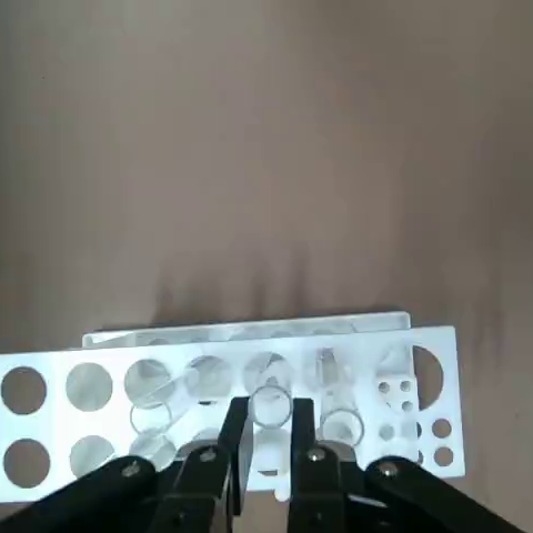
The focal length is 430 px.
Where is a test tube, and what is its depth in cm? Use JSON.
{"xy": [271, 396], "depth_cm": 17.8}
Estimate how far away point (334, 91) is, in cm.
29.4
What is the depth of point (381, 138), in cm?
29.3
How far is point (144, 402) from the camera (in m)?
0.198
